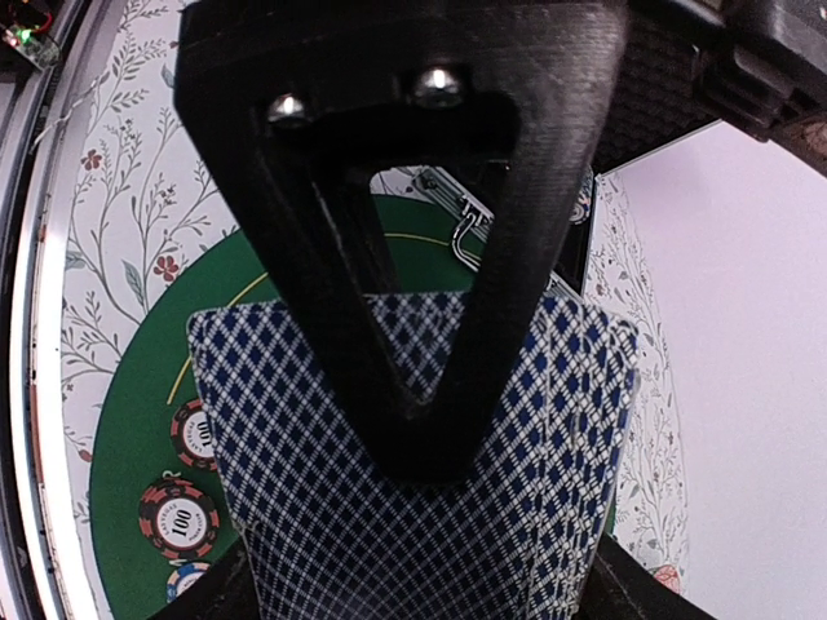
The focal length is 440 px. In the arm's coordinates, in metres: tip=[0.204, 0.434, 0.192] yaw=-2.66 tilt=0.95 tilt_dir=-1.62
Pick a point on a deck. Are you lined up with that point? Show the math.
Deck: pixel (324, 518)
Going straight down, the gripper lands at: (421, 532)
Error right in the picture ≈ -0.027 m
Error up in the picture ≈ 0.006 m
Picture right, in the arm's axes = (cos(yaw), sin(yaw)) = (cos(-2.66), sin(-2.66)) = (-0.886, -0.463)
Picture up, in the arm's axes = (-sin(yaw), cos(yaw)) = (0.463, -0.886)
Move = error right × picture right + error up × picture up = -0.027 × (-0.886, -0.463) + 0.006 × (0.463, -0.886) = (0.027, 0.007) m
New position = tip + move = (0.204, 0.434) + (0.027, 0.007) = (0.231, 0.441) m
Length of the move = √(0.027² + 0.007²) = 0.028 m
Lined up (within 0.02 m)? 0.028 ≥ 0.02, so no
